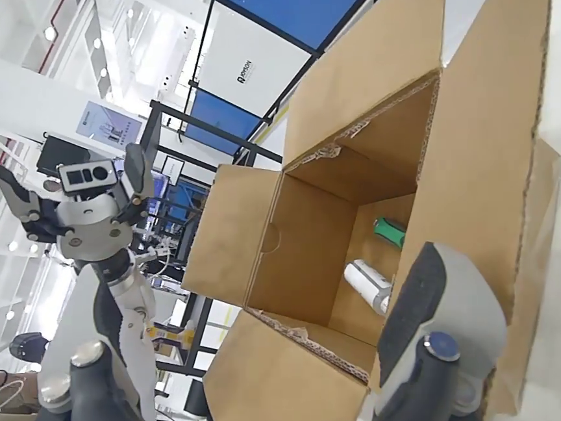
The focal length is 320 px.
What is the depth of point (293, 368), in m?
0.28
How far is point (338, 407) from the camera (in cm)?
21.8
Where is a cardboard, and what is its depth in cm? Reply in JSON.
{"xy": [387, 133], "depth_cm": 32.5}
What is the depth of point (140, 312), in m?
0.43
